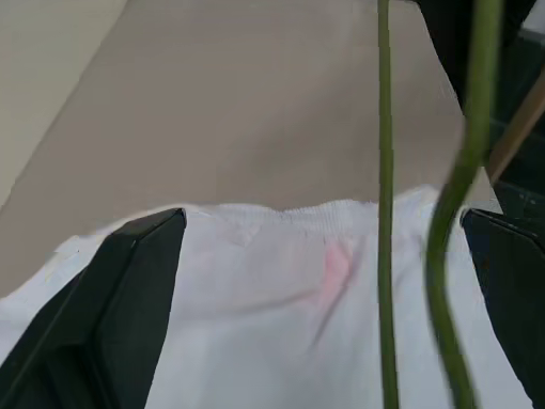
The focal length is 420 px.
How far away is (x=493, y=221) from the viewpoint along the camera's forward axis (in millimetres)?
92

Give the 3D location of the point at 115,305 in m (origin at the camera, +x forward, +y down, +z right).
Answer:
(0.067, 0.016, -0.025)

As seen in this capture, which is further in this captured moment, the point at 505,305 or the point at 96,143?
the point at 96,143

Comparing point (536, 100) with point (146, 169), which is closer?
point (146, 169)

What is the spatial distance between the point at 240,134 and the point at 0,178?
0.664 ft

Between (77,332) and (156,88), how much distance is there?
406 mm

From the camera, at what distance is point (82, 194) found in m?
0.337

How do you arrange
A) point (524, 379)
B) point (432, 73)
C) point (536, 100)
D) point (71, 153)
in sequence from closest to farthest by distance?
point (524, 379)
point (71, 153)
point (432, 73)
point (536, 100)

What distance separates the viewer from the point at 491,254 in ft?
0.301

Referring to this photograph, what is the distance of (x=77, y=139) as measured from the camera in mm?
378

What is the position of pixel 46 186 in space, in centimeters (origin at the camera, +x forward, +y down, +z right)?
(34.1, -1.5, -18.2)

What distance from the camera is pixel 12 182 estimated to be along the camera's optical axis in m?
0.342

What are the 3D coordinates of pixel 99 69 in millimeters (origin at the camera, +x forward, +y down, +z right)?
(449, -144, -184)

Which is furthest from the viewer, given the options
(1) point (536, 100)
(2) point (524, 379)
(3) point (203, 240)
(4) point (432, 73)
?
(1) point (536, 100)

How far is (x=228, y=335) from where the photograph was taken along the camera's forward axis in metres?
0.250

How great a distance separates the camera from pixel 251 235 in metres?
0.299

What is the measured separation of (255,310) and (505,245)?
0.196 m

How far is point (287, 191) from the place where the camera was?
1.132 feet

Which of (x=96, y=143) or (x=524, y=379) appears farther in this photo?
(x=96, y=143)

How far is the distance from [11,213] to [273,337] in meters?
0.224

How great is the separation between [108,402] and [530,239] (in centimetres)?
7.9

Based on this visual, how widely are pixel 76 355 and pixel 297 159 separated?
0.317 meters

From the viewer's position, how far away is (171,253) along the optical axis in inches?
3.73
